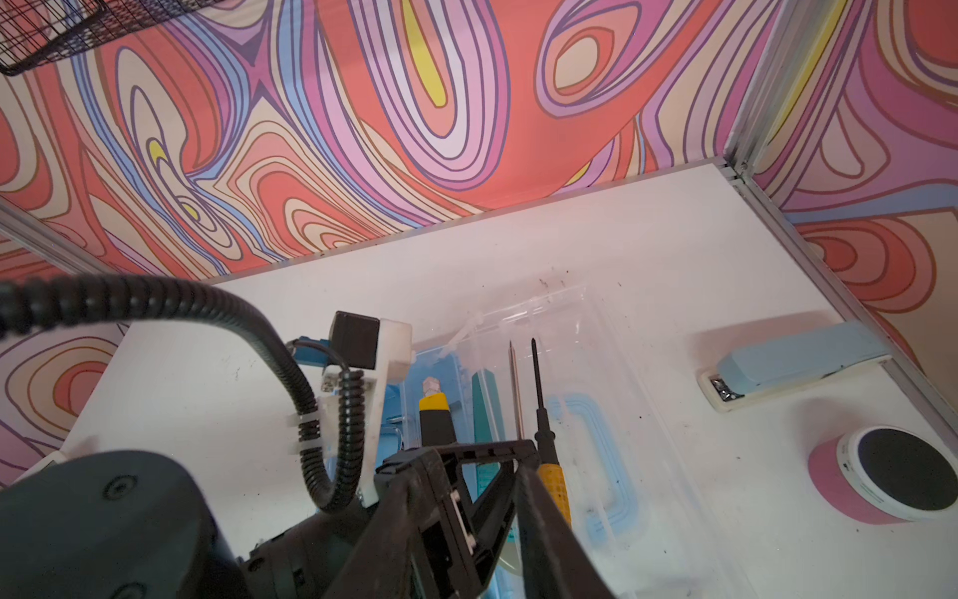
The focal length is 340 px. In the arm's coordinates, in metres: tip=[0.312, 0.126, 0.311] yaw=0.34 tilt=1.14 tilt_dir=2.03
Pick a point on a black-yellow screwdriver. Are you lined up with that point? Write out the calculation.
Black-yellow screwdriver: pixel (550, 470)
Going straight down, the gripper lands at: (506, 527)
Gap right in the picture: about 0.026 m
Gap up in the picture: about 0.037 m
Picture right, in the arm's axes = (cos(yaw), sin(yaw)) = (cos(0.34), sin(0.34)) = (0.943, 0.333)
Picture up, in the arm's axes = (-sin(yaw), cos(yaw)) = (-0.333, 0.943)
Move = gap right * picture right + gap up * picture up = 0.026 * (0.943, 0.333) + 0.037 * (-0.333, 0.943) = (0.012, 0.044) m
New position = tip + move = (0.312, 0.126) + (0.012, 0.044) = (0.324, 0.170) m
Distance to move = sqrt(0.012^2 + 0.044^2) = 0.046 m
Lined up (within 0.02 m)? 0.046 >= 0.02, so no
